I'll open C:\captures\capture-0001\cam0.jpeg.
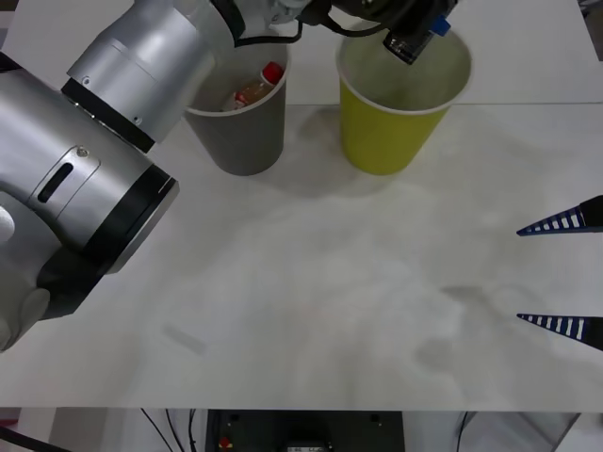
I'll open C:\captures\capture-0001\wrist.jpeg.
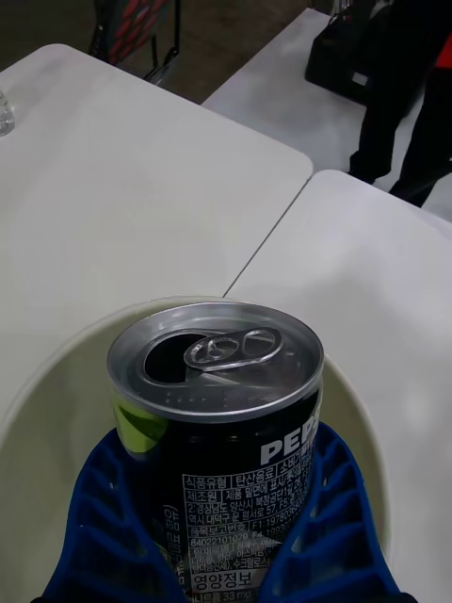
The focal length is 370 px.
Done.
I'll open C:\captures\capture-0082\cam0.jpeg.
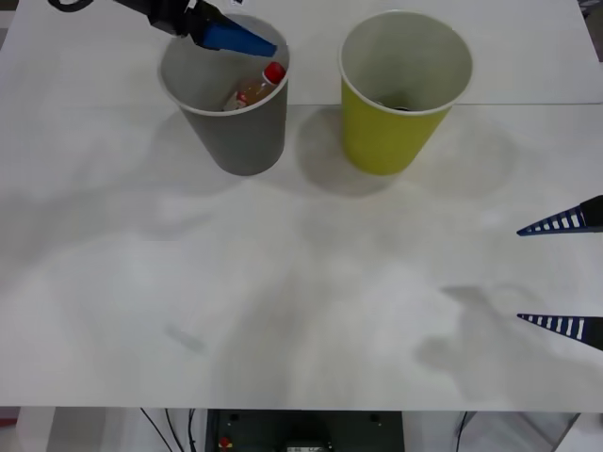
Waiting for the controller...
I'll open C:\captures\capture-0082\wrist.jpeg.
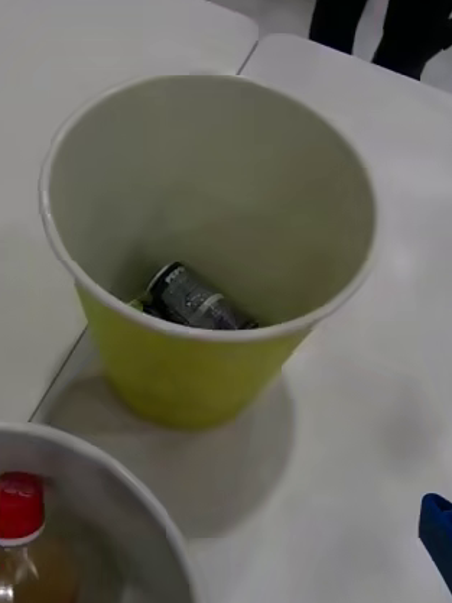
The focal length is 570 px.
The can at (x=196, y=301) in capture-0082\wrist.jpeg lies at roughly 49.5cm from the camera.
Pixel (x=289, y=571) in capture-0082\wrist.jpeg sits 44.9cm from the camera.
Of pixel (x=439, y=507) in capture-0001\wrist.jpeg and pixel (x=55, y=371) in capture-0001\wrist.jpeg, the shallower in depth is pixel (x=55, y=371) in capture-0001\wrist.jpeg.
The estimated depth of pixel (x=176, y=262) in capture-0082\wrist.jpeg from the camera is 52.4cm.
